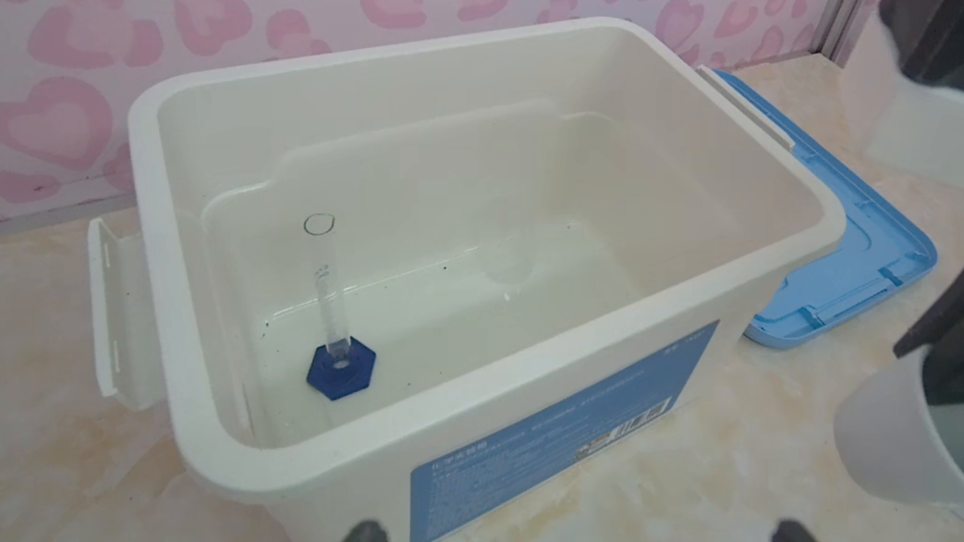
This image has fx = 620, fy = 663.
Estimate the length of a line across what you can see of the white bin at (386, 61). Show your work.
True span: about 30.5 cm
Edges: (157, 336), (841, 240)
Span in the image = sqrt((841 - 157)^2 + (336 - 240)^2) = 691 px
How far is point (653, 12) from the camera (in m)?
0.721
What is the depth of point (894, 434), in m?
0.191
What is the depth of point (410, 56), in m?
0.387
